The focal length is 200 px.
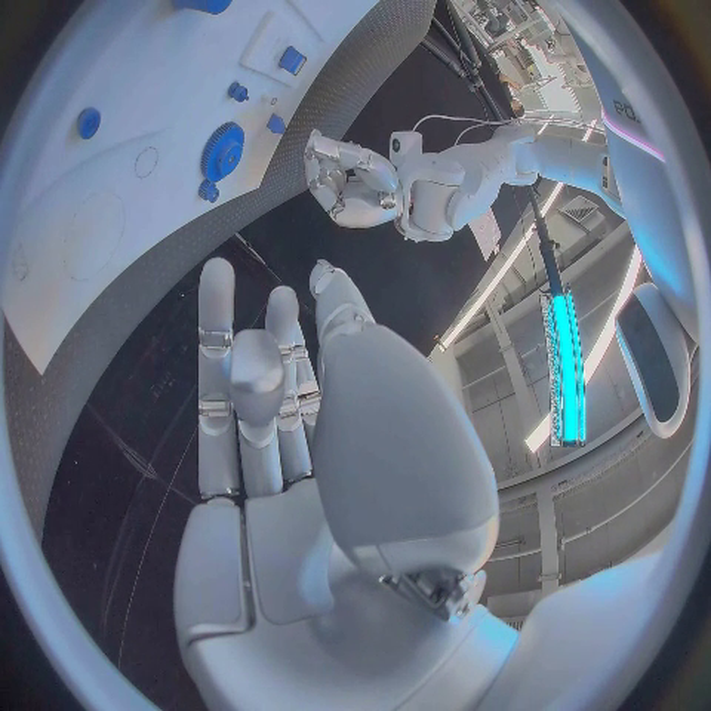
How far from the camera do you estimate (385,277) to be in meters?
1.128

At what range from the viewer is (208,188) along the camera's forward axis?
168mm

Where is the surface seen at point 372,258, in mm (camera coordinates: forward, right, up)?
(1077, 123, 433)

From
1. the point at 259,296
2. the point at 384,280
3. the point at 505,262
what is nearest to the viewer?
the point at 259,296

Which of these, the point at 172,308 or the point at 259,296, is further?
the point at 259,296

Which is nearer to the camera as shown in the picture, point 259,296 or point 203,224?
point 203,224

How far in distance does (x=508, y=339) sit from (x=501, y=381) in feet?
1.931

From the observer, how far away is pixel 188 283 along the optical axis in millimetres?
675

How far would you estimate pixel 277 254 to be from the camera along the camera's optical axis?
1.006 m

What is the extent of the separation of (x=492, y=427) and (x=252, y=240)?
3.121 metres

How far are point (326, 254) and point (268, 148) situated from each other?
81.7cm

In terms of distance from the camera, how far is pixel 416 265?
1102 mm

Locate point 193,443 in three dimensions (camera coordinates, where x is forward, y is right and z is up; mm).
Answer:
(561, -568, -259)

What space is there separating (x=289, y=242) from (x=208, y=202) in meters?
0.870

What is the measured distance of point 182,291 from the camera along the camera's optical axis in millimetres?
647

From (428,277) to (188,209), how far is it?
119.8 centimetres

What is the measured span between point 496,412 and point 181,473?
10.482 feet

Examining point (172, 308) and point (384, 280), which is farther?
point (384, 280)

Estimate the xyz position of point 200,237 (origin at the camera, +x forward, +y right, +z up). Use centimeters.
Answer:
(24.4, -23.8, 14.8)

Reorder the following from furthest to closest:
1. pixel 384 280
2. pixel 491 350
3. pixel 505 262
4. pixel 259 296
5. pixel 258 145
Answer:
pixel 491 350
pixel 505 262
pixel 384 280
pixel 259 296
pixel 258 145

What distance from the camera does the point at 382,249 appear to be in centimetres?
105.9

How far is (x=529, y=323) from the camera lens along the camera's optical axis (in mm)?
2214

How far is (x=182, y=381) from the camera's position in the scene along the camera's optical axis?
1.907ft
